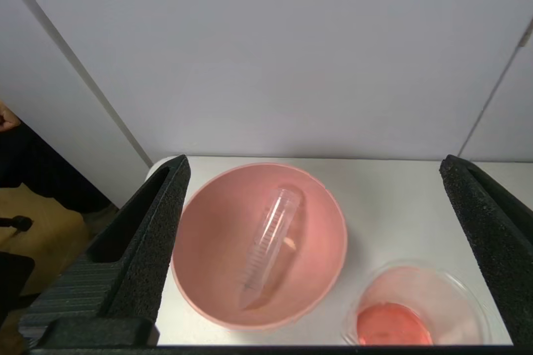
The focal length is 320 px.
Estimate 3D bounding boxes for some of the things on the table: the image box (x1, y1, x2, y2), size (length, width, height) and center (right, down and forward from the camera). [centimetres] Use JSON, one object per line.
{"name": "pink bowl", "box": [171, 163, 347, 329], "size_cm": [14.6, 14.4, 7.5], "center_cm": [-0.2, 7.0, 30.8]}

